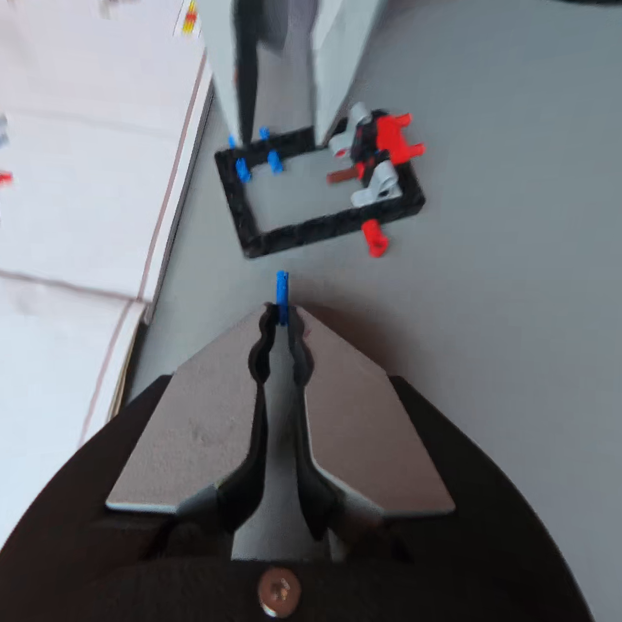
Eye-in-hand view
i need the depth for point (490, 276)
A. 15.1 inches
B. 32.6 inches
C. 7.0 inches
C
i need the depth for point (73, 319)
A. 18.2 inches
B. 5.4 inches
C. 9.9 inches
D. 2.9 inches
B
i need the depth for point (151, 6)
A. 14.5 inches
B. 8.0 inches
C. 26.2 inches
B
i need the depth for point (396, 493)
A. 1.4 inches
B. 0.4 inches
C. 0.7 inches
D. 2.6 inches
D
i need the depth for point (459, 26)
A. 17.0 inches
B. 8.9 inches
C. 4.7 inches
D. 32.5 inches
B
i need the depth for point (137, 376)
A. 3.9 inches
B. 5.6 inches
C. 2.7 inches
B
